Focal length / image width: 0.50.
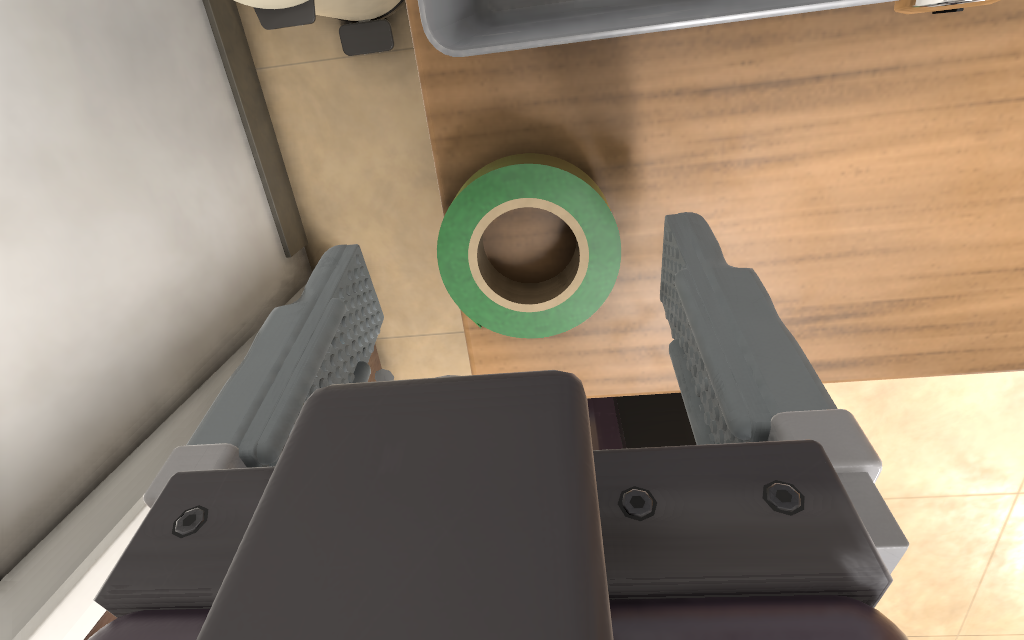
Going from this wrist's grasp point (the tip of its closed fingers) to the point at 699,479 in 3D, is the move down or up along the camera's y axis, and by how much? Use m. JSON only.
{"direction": "down", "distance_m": 0.036}

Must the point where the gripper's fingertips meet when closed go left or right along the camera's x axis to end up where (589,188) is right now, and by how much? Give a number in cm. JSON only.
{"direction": "right", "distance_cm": 2.4}

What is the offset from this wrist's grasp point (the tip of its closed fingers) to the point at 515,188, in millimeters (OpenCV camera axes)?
(1, -27, 9)

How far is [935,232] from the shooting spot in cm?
18.5

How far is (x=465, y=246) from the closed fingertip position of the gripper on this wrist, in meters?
0.027

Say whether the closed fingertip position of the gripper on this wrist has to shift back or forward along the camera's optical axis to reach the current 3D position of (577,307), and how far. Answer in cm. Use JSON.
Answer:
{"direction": "forward", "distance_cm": 2.7}

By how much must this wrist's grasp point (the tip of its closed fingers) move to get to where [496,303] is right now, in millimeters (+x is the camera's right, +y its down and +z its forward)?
(-6, 9, 28)

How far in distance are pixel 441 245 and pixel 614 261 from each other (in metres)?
0.058

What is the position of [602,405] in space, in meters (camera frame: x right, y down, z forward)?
(0.159, 0.150, 0.921)

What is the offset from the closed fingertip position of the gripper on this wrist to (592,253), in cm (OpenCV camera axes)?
(2.6, -0.7, 1.8)

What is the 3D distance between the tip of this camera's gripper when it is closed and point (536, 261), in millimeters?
42

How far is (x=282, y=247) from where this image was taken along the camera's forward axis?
1.073m

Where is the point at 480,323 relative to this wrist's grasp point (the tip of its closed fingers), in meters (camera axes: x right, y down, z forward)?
(-0.012, 0.016, 0.032)

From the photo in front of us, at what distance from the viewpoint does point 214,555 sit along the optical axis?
0.068 meters

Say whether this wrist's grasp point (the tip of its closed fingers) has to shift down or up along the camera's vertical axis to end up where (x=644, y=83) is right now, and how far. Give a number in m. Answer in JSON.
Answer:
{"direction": "up", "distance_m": 0.061}

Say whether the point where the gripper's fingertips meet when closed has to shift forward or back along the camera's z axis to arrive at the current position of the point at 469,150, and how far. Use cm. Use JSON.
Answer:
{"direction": "forward", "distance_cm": 2.3}

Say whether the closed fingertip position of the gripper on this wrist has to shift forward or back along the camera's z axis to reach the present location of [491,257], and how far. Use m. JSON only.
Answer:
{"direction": "forward", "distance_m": 0.040}

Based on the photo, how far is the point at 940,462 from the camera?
1339 millimetres

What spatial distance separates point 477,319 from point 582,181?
0.198 feet

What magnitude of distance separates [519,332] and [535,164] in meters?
0.060
